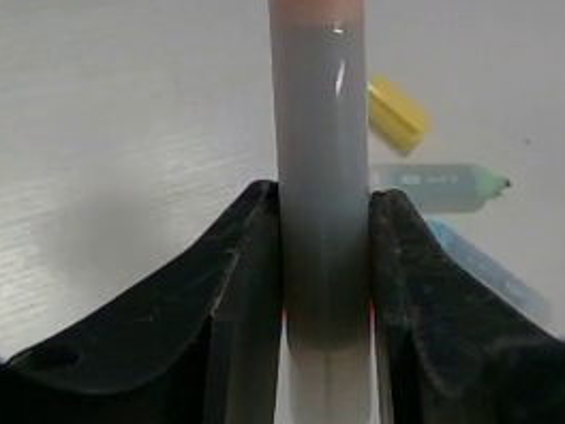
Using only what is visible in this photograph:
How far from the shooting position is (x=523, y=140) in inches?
20.27

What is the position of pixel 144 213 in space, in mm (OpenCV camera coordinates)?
(-62, 0, 388)

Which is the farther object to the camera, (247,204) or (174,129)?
(174,129)

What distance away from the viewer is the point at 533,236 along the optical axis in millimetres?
487

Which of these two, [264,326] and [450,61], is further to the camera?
[450,61]

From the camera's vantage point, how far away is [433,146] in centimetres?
47.9

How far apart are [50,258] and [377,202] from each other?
25.7 centimetres

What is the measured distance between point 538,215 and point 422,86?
0.104m

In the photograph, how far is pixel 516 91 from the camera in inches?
20.88

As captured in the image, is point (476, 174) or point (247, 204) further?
point (476, 174)

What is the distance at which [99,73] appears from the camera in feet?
1.329

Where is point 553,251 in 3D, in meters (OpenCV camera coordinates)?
(0.160, 0.023, 0.489)

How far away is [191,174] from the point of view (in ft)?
1.334

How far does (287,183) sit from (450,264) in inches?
1.31

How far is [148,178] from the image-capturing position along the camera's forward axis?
1.298 feet

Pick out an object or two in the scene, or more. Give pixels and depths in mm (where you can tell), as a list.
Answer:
- pale green marker (441, 187): 456 mm
- grey marker (317, 123): 120 mm
- blue marker (495, 275)
- yellow block (396, 114): 456 mm

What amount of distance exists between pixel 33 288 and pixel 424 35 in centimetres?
28.5

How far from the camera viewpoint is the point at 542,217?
19.51 inches
